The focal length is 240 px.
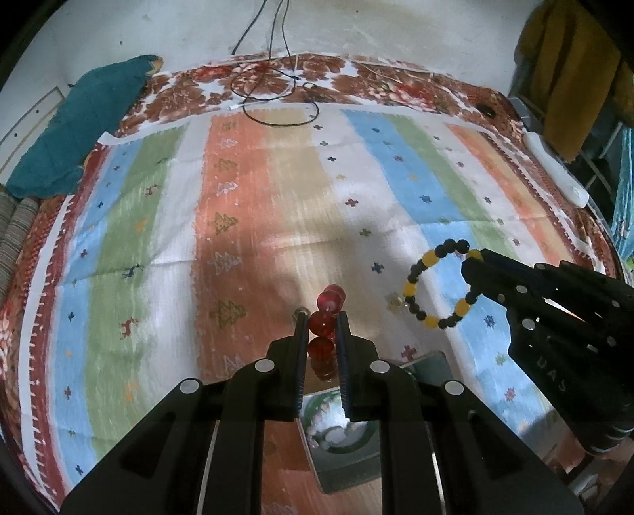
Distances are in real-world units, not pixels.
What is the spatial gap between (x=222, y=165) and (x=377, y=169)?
0.908 ft

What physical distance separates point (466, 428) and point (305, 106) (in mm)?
650

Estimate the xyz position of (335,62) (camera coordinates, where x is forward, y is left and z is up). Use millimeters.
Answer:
(634, -51, 689)

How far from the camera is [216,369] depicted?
216 mm

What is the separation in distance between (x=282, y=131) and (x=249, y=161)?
11.7 cm

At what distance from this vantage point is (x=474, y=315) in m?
0.282

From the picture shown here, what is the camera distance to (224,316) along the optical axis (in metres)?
0.249

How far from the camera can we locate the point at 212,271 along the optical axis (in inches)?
10.83

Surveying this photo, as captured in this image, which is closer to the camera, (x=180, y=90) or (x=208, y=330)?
(x=208, y=330)

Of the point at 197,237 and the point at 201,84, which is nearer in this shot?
the point at 197,237

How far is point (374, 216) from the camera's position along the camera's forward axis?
35.0cm

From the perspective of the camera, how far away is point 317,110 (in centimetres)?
51.4

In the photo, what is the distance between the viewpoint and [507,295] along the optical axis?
10.1 centimetres

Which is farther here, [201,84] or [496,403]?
[201,84]

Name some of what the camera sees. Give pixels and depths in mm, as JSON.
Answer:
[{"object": "striped cloth", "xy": [246, 222], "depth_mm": 321}, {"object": "open box", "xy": [341, 440], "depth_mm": 196}]

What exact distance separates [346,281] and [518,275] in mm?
204

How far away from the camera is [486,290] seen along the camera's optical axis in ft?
0.392

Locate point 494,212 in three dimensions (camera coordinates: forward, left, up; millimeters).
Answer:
(411, -364, 103)
